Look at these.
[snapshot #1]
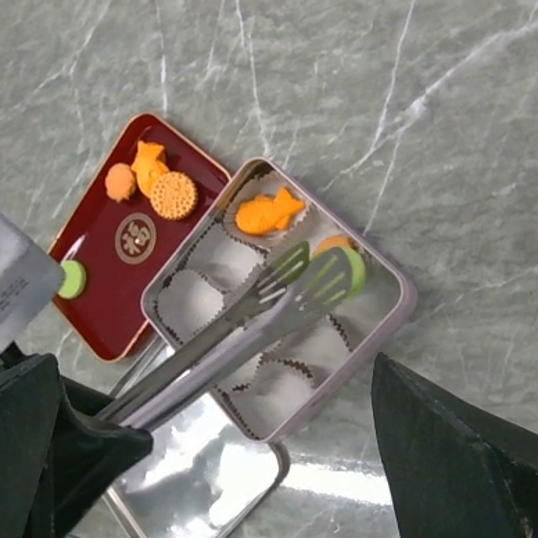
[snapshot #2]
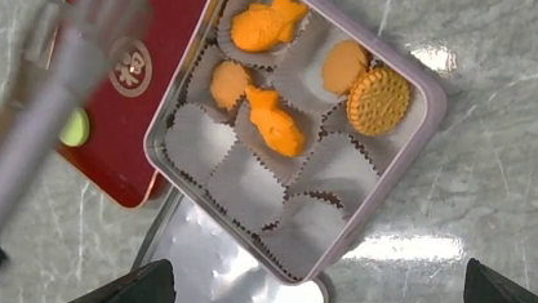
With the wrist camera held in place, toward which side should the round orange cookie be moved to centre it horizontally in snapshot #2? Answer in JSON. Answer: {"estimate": "left"}
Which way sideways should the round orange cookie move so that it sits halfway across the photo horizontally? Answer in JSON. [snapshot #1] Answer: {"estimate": "right"}
